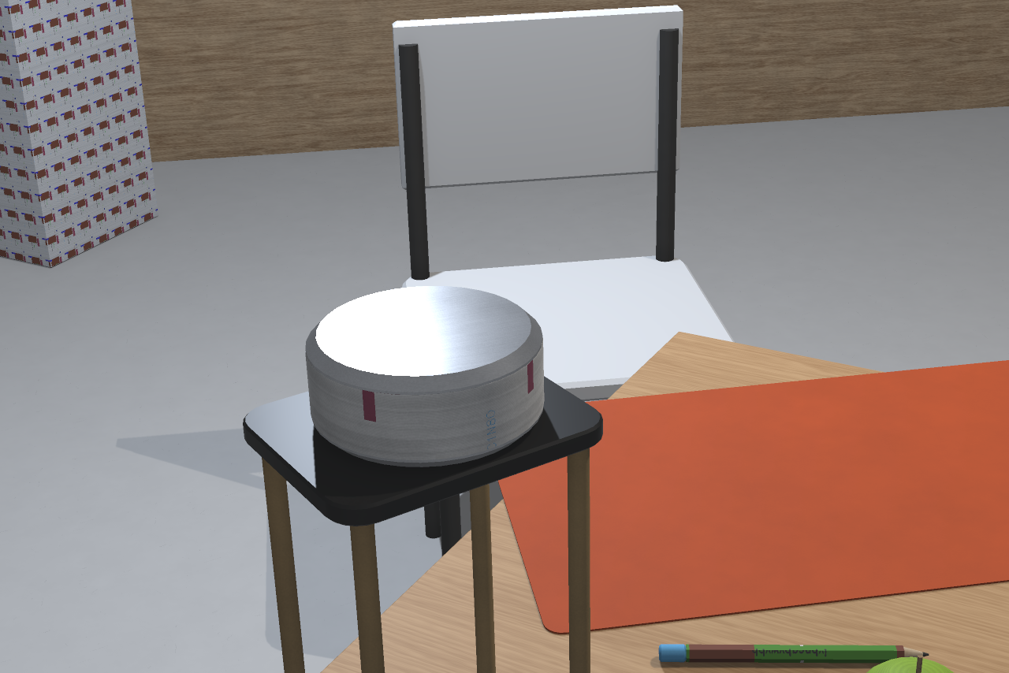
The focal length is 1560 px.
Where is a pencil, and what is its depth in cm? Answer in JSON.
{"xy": [783, 653], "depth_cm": 85.3}
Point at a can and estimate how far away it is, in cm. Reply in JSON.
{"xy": [426, 375], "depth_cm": 52.4}
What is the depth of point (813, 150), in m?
4.313
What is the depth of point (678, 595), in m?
0.916
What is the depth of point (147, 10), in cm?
419.9
